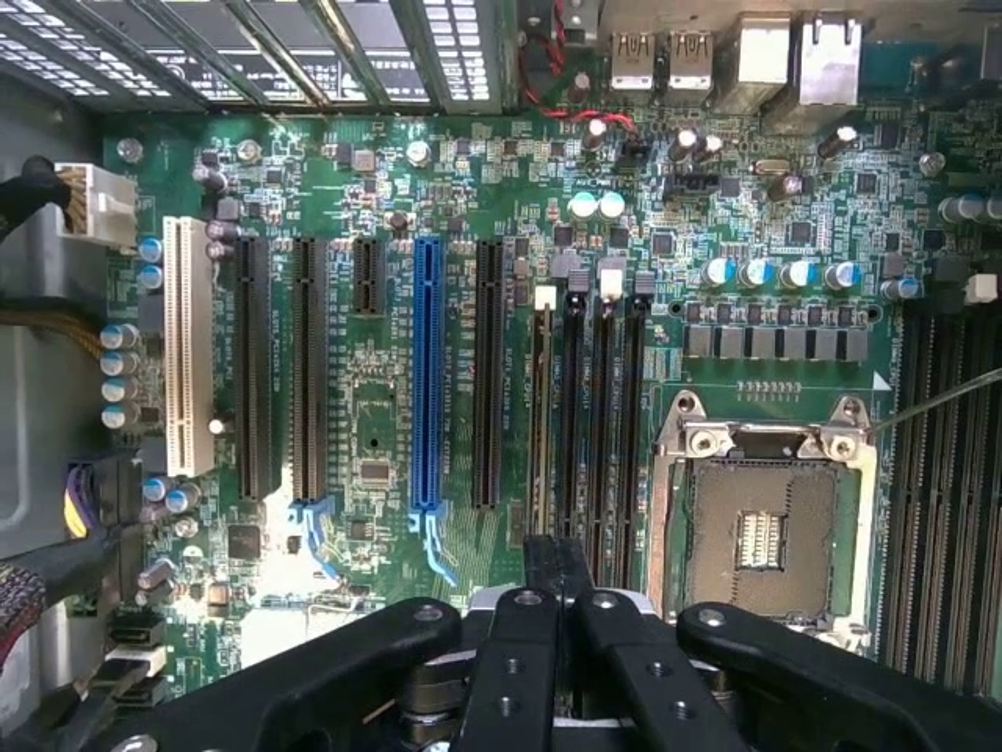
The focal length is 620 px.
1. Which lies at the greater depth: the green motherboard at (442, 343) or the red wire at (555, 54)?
the green motherboard
